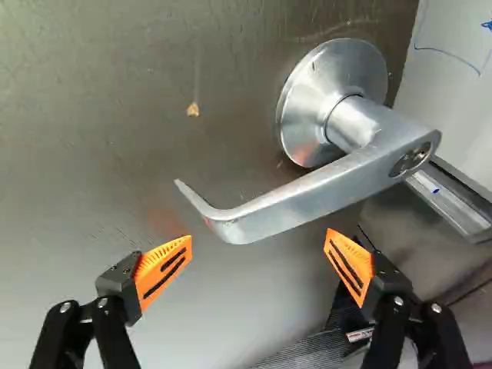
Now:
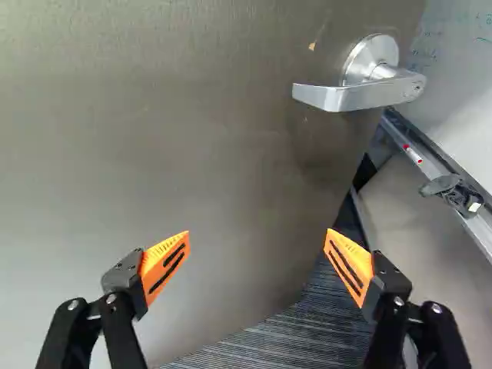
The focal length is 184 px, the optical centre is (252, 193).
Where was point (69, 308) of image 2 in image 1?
on the gripper
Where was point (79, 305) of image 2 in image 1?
on the gripper
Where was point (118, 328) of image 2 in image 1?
on the gripper
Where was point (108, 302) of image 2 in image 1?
on the gripper
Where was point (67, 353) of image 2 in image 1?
on the gripper
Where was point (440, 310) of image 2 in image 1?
on the gripper
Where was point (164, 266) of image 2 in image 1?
on the gripper
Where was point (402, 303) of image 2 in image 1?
on the gripper
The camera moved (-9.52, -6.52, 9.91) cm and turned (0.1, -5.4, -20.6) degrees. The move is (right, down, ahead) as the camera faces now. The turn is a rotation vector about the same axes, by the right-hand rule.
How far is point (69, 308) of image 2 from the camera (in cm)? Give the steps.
Match in image 1: it moves with the camera, so can't triangulate
Estimated depth ≈ 9.7 cm
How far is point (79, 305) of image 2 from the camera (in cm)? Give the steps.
Match in image 1: it moves with the camera, so can't triangulate
Estimated depth ≈ 10.1 cm
